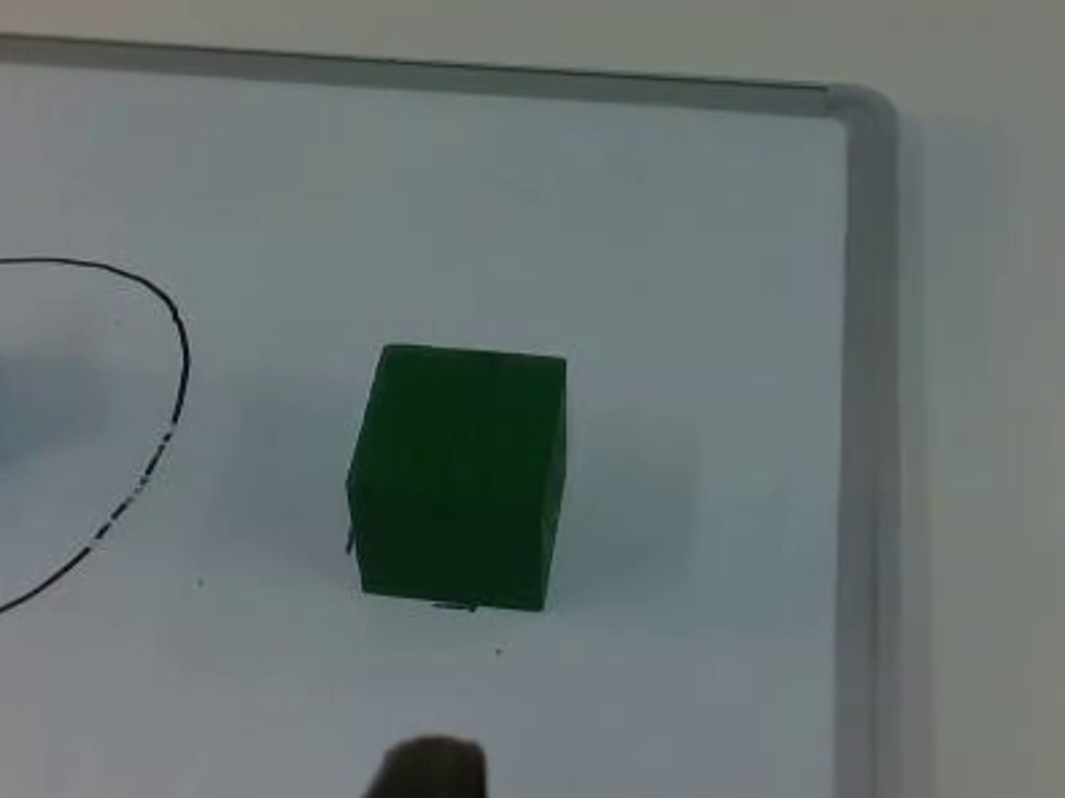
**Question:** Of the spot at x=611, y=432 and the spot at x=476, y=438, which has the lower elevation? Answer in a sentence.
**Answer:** The spot at x=611, y=432 is lower.

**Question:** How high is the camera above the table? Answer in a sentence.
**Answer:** The camera is at 355 mm.

